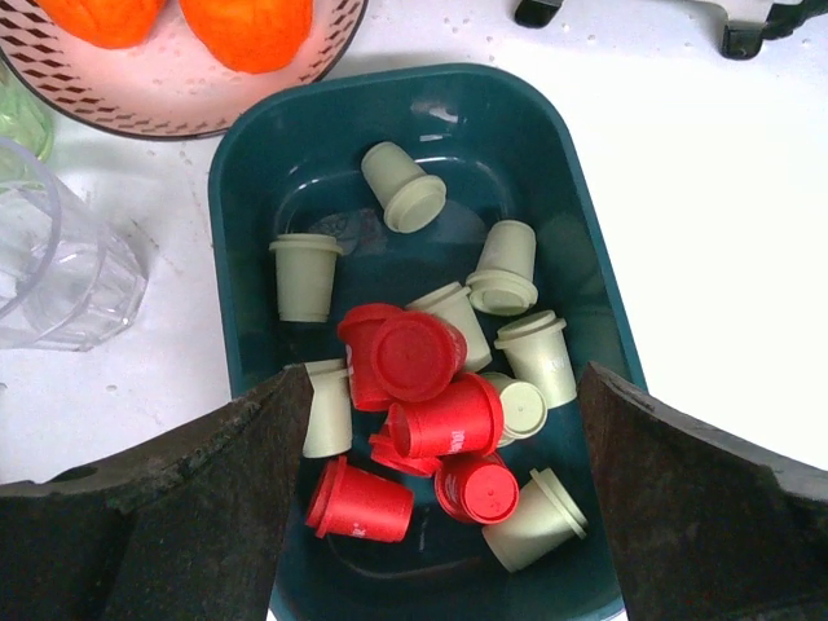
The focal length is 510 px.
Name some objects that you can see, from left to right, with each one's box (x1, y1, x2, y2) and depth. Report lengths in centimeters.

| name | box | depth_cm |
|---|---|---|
| clear plastic cup | [0, 137, 146, 351] | 20.3 |
| green glass | [0, 63, 54, 160] | 27.1 |
| pink bowl | [0, 0, 367, 140] | 29.2 |
| orange fruit | [180, 0, 313, 74] | 25.8 |
| dark green plastic bin | [210, 65, 644, 621] | 27.4 |
| beige plastic capsule | [269, 233, 343, 322] | 24.7 |
| beige plastic capsule | [303, 358, 352, 458] | 23.4 |
| beige plastic capsule | [361, 141, 446, 233] | 25.3 |
| beige plastic capsule | [406, 282, 492, 373] | 24.1 |
| beige plastic capsule | [466, 220, 538, 317] | 24.6 |
| beige plastic capsule | [481, 373, 547, 441] | 22.5 |
| beige plastic capsule | [483, 468, 587, 573] | 22.5 |
| beige plastic capsule | [494, 310, 577, 409] | 24.0 |

